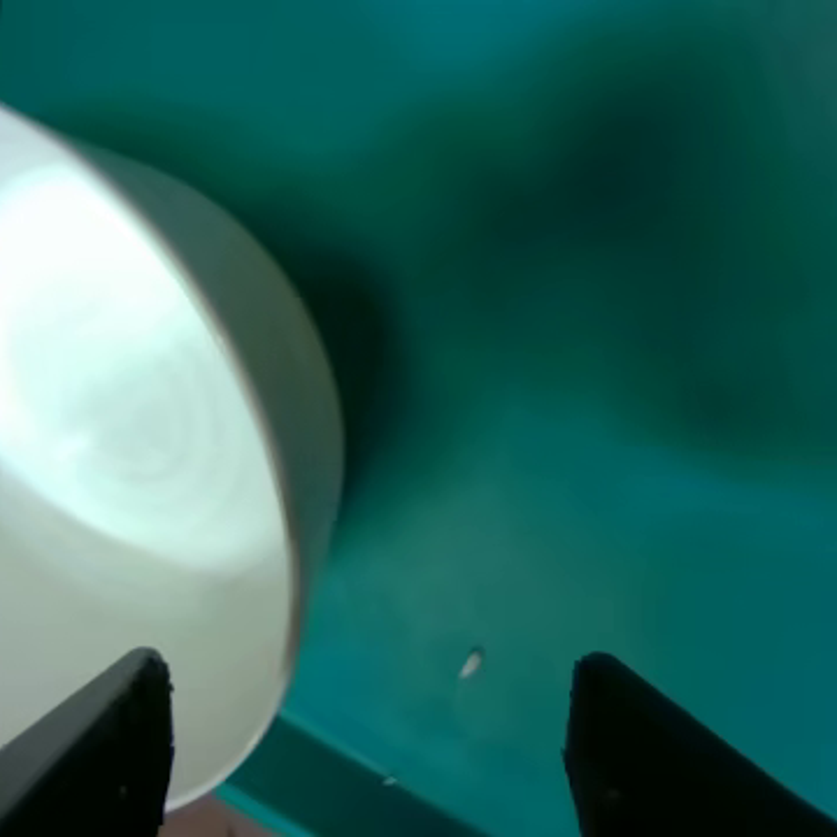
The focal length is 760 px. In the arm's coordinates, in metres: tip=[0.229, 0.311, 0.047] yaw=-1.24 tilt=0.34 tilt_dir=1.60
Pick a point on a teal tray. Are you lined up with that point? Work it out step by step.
Teal tray: at (691, 240)
Where the gripper would land: (454, 523)
Gap right in the picture ≈ 0.034 m
Gap up in the picture ≈ 0.053 m
Picture right, in the arm's axes = (cos(yaw), sin(yaw)) = (cos(-1.24), sin(-1.24)) = (0.325, -0.946)
Picture up, in the arm's axes = (-sin(yaw), cos(yaw)) = (0.946, 0.325)
Move = gap right * picture right + gap up * picture up = 0.034 * (0.325, -0.946) + 0.053 * (0.946, 0.325) = (0.061, -0.015) m
Target = tip + move = (0.229, 0.311) + (0.061, -0.015) = (0.290, 0.296) m
Distance to move = sqrt(0.061^2 + (-0.015)^2) = 0.063 m
Lined up (within 0.02 m)? 0.063 >= 0.02, so no
